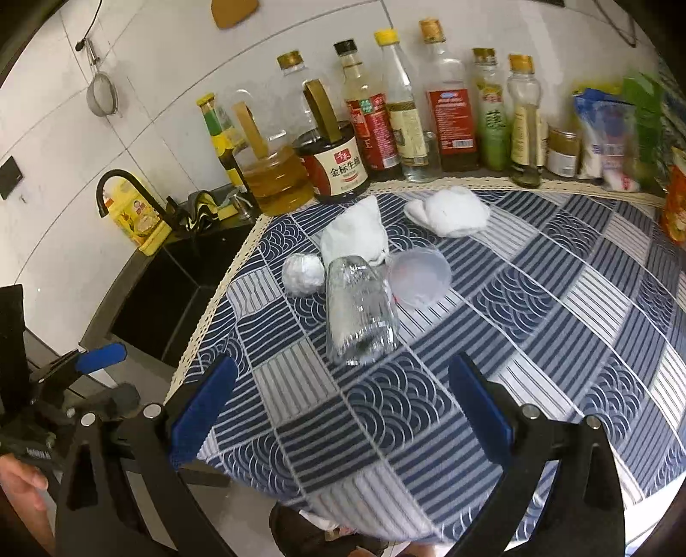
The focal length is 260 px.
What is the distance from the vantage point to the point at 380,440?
18.5 cm

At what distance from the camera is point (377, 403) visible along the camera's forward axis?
0.680ft

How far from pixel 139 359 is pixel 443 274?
0.490 metres

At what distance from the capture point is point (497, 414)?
2.62 inches

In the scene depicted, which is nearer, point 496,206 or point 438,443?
point 438,443

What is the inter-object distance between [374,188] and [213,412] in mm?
401

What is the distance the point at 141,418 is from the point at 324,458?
0.563ft

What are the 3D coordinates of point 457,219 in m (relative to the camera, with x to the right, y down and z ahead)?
(0.127, -0.070, 0.261)

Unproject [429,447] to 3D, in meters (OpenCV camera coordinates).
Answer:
(0.069, 0.127, 0.167)

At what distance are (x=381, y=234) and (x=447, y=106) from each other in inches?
8.93

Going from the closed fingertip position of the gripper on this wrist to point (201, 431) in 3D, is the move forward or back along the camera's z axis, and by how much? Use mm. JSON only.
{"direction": "back", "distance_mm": 55}

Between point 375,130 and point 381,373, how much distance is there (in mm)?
336

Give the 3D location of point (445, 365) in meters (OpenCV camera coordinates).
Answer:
(0.091, 0.070, 0.207)

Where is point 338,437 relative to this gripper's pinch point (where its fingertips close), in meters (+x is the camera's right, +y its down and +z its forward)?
(-0.003, 0.093, 0.068)

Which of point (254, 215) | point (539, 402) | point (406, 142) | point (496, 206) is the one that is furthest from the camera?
point (254, 215)

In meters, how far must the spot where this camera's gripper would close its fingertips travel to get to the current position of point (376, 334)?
0.062

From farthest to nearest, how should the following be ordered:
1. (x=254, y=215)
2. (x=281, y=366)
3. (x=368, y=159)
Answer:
(x=254, y=215) → (x=368, y=159) → (x=281, y=366)

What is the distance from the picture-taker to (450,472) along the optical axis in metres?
0.148

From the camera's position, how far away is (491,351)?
0.647 feet

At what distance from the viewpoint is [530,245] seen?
0.244m

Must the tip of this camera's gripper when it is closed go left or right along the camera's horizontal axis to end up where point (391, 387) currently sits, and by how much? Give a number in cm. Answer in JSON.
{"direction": "right", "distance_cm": 4.3}

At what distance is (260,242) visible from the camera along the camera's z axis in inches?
16.55

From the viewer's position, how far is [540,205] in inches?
10.68

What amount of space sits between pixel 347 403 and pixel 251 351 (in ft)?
0.438

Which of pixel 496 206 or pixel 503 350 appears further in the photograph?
pixel 496 206

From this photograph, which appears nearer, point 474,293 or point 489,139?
point 474,293

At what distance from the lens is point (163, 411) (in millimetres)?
66
